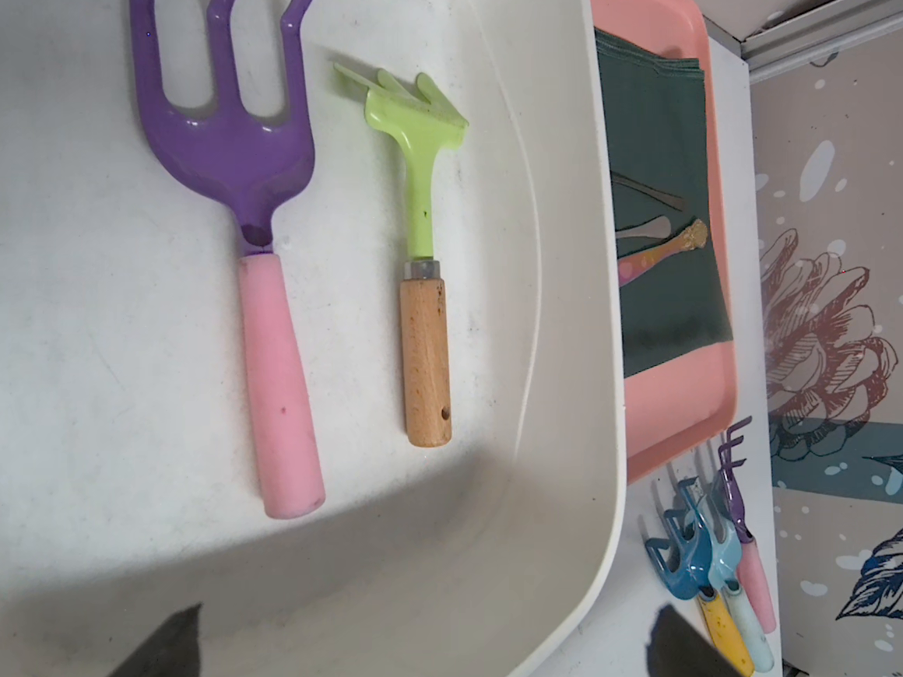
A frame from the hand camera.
If the robot must leave behind whichever item appears nearer the bottom of the photo, which of the wooden handle at (421,294) or the pink handle at (291,482) does it take?
A: the pink handle
B: the wooden handle
B
Where, left or right, would the pink handle at (291,482) be in a left-right mirrored copy of the picture?
A: left
B: right
B
